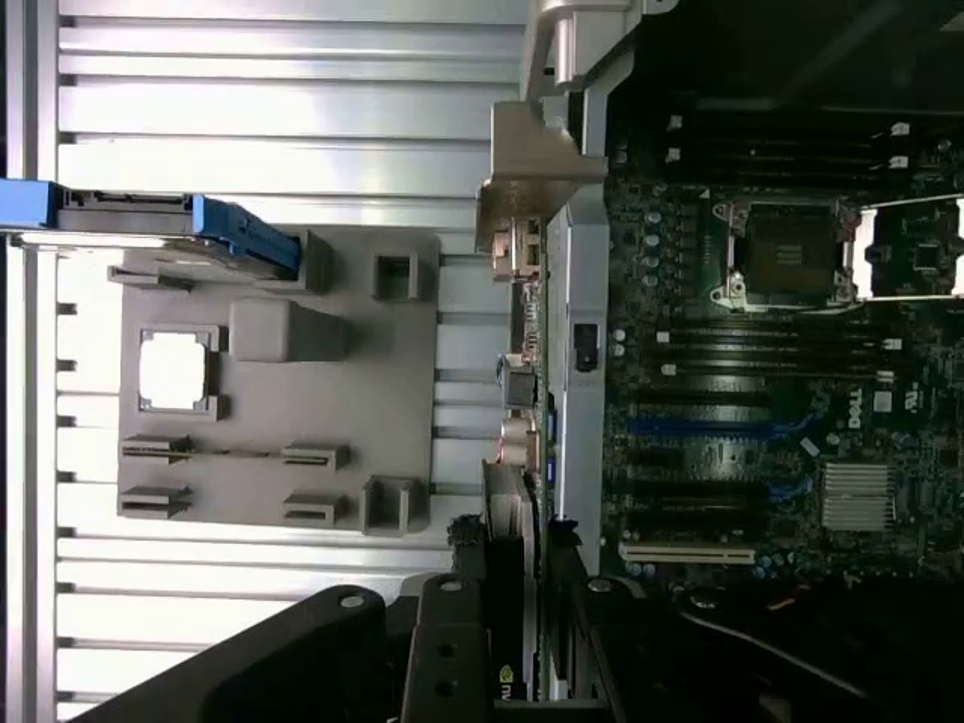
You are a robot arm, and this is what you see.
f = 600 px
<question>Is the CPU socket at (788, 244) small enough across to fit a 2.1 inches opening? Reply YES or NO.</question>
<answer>NO.</answer>
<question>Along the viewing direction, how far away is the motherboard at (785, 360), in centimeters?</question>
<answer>39 centimeters.</answer>
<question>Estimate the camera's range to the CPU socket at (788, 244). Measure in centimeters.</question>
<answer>39 centimeters.</answer>
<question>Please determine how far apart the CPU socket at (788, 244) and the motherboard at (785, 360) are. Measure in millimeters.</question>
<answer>76 millimeters.</answer>
